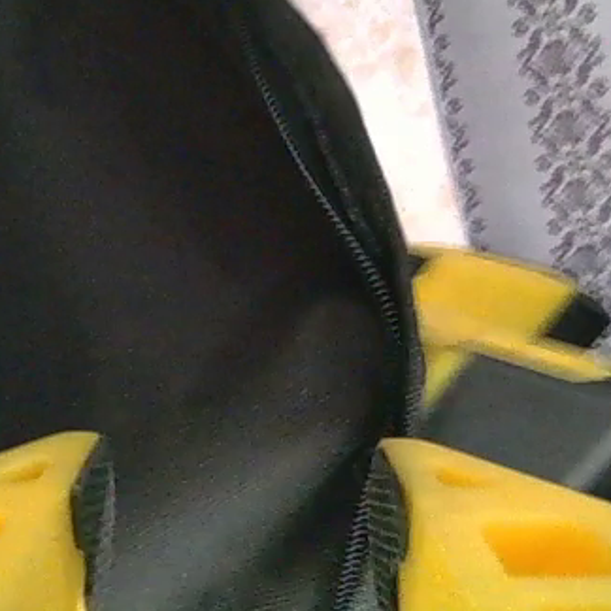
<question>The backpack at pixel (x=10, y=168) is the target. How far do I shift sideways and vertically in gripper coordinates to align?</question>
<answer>8.2 centimeters left, then 3.4 centimeters down</answer>
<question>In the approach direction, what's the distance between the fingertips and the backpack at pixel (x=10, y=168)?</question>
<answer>~17.3 centimeters</answer>
